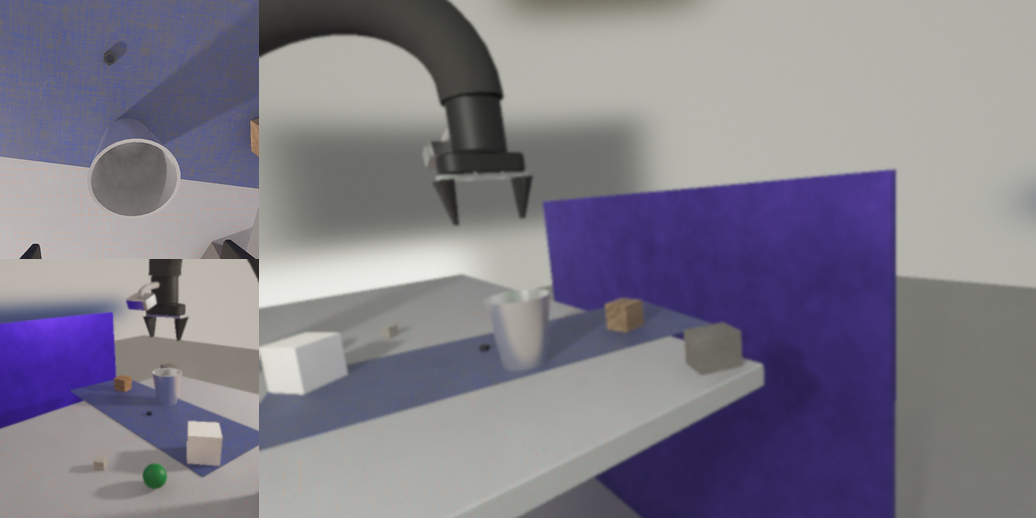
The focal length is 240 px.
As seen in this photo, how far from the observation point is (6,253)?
34.2cm

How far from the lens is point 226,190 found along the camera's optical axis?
33.3 centimetres

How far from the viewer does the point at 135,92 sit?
0.890 feet

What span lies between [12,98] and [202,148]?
23.2 centimetres

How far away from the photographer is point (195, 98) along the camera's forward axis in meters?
0.280

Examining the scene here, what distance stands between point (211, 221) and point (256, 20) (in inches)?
10.29

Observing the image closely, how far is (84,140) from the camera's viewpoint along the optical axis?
0.939 ft

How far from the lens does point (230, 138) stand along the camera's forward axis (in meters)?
0.303

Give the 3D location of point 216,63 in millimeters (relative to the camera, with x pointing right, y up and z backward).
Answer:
(94, 72, -268)

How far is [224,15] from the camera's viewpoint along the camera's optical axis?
0.251 metres

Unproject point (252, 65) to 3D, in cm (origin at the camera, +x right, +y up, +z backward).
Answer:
(13.5, 7.0, -27.2)

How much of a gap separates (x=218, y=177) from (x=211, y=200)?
0.038 meters

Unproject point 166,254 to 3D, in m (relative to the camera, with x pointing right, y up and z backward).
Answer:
(0.055, -0.188, -0.367)

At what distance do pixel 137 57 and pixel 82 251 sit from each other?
284 mm

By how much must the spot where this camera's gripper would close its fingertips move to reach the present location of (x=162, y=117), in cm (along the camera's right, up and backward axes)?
(3.7, 7.0, -17.5)

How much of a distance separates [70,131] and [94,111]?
0.037m

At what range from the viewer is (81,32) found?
24.3 centimetres

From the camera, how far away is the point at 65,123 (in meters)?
0.277

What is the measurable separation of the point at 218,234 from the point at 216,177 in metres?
0.101
